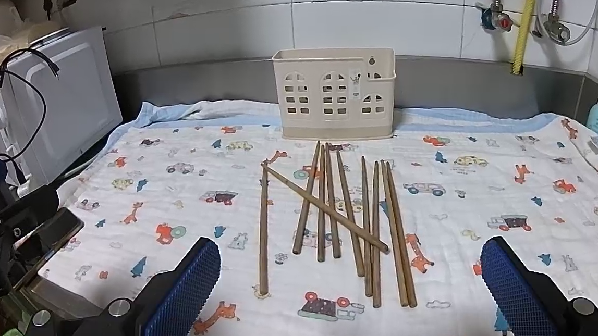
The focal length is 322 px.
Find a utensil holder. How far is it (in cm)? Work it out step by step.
Location: (334, 94)
Edge pixels: (277, 96), (393, 92)
Size in pixels = sqrt((393 - 277)^2 + (96 - 92)^2) = 116 px
Physical size ≈ 18.8 cm
Distance from the camera = focal length * physical size / size in pixels = 322 * 18.8 / 116 = 52.2 cm
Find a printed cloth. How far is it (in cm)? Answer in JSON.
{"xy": [505, 192], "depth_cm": 40.1}
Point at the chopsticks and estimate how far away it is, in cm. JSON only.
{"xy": [343, 213], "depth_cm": 38.0}
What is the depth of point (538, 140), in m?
0.525
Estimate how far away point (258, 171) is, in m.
0.461
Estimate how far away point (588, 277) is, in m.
0.258
